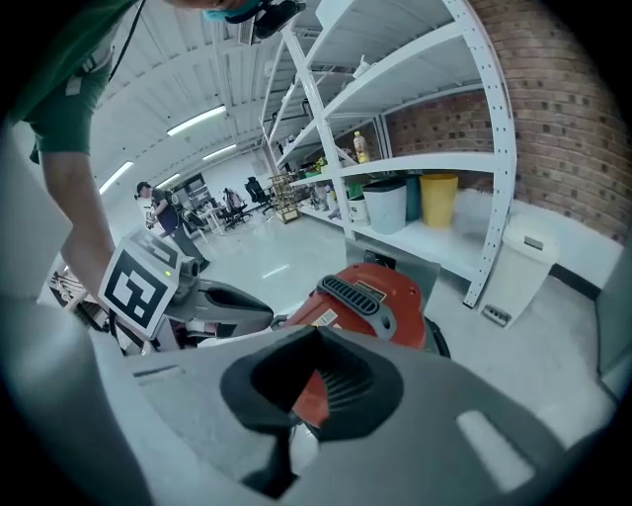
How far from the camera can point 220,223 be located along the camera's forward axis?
4304 millimetres

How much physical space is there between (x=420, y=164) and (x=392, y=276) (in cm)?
50.3

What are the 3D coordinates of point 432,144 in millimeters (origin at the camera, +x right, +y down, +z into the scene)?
(827, -773, 792)

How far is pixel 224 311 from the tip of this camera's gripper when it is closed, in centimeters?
10.4

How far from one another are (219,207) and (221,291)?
5.067 m

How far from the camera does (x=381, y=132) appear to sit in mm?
1029

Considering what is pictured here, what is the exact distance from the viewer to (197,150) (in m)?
3.465

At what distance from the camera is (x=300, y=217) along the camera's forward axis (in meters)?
2.500

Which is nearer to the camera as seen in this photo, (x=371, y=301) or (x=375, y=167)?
(x=371, y=301)

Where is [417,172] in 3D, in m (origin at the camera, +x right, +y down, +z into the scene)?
(0.818, -0.649, 1.023)

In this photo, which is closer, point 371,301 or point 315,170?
point 371,301

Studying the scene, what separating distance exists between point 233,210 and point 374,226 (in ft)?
13.735

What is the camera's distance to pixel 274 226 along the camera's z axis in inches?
100.53

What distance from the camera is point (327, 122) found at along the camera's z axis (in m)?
0.811

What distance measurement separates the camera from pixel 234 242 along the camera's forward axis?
2532 mm

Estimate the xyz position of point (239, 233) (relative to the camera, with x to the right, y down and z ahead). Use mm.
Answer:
(-1734, -369, 3026)

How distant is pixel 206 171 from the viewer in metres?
4.673

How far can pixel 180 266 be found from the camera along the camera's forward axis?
130 millimetres

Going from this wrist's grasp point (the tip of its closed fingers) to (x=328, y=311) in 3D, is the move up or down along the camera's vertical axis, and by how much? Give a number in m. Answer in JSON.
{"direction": "down", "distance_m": 0.046}

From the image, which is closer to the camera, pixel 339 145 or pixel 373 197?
pixel 373 197

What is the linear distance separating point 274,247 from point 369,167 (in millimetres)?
1359

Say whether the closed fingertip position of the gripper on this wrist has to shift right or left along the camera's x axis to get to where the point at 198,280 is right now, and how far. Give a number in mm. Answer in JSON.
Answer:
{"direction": "left", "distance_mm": 149}

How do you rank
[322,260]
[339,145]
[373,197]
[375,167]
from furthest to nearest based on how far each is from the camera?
[339,145] → [322,260] → [373,197] → [375,167]

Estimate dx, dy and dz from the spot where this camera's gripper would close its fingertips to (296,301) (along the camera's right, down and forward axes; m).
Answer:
(-0.126, 0.258, 0.764)

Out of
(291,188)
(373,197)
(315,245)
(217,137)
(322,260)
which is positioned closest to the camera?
(373,197)

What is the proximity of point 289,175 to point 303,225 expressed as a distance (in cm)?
77.7

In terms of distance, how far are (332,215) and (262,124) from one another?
2261 millimetres
